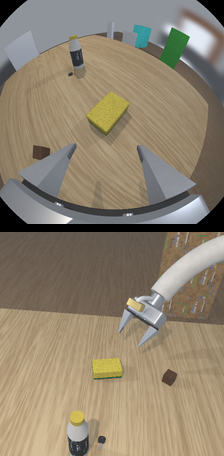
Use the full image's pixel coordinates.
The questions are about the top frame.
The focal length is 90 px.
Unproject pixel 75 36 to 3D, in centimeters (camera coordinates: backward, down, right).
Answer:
(-20.8, -26.6, -12.8)

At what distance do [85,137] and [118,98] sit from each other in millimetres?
125

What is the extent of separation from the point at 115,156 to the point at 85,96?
0.622 ft

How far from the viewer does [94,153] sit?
7.12 inches

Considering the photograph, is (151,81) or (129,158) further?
(151,81)

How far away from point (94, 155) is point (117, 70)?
0.315 metres

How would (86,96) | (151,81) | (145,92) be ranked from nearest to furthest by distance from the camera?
(86,96) < (145,92) < (151,81)

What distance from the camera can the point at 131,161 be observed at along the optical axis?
175mm

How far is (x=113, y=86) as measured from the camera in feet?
0.916

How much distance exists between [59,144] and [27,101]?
25.7 centimetres

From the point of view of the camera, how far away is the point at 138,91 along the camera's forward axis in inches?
10.89

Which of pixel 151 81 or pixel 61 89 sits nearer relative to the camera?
pixel 61 89

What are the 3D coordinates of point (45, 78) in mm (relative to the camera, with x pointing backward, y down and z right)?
(-296, -150, -300)

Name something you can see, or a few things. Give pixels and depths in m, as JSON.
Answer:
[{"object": "cube", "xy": [40, 152], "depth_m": 0.136}, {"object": "key", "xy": [70, 73], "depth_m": 0.305}, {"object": "sponge", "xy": [107, 112], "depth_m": 0.193}, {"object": "bottle", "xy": [76, 52], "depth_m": 0.256}]

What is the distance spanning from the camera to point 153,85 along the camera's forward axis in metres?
0.299

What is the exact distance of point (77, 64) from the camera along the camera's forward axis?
0.305m

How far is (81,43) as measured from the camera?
0.519 m

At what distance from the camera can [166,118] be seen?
233 millimetres
